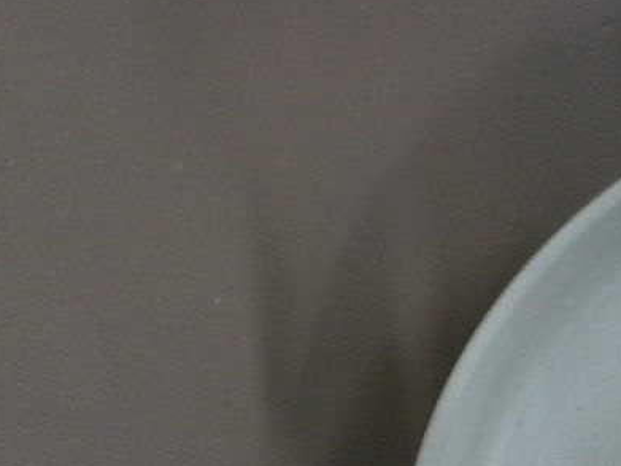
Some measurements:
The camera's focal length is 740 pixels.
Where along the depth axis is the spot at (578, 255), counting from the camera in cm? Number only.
14.1
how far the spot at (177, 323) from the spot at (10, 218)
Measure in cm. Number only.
3.8
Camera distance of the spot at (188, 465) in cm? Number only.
15.3
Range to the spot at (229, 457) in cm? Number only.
15.4
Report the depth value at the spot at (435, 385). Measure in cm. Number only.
15.6
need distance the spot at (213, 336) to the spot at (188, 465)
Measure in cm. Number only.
2.6
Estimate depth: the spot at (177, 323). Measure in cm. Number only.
15.3
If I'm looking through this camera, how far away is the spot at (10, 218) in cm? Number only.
15.0
